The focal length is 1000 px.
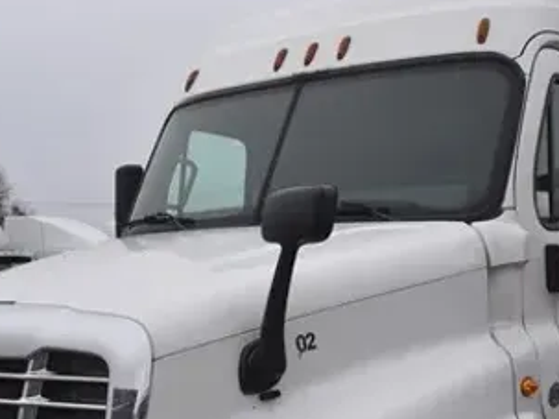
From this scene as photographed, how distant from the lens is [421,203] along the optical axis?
3655 mm

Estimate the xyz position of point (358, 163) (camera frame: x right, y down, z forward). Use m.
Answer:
(0.30, -0.17, 3.83)

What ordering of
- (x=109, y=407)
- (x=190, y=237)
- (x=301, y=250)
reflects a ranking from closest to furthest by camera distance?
(x=109, y=407) → (x=301, y=250) → (x=190, y=237)

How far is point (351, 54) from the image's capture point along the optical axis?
4.18 metres

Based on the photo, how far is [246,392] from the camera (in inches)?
106

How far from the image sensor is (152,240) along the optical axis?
12.8 ft

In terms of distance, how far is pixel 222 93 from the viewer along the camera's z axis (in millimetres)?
4545

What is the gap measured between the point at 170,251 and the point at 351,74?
1147 mm

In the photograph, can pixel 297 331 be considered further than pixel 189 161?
No

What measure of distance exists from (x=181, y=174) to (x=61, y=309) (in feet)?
5.59

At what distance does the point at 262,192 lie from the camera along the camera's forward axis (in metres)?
3.93

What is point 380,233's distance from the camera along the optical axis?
3.42 metres

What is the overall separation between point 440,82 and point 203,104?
3.83ft

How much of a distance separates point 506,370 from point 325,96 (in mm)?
1370

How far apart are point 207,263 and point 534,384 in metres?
1.29

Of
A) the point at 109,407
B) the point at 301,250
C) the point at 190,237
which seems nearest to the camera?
the point at 109,407

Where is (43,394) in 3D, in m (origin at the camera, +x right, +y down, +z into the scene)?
(-0.62, 0.48, 2.63)

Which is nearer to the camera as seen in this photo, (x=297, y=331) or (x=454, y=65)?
(x=297, y=331)

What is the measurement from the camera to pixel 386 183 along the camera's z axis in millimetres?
3757

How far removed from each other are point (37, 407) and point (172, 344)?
1.29 feet

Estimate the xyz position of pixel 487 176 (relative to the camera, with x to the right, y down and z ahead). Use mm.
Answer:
(756, -120, 3634)

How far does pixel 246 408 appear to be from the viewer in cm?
269

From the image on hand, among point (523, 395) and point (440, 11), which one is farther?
point (440, 11)
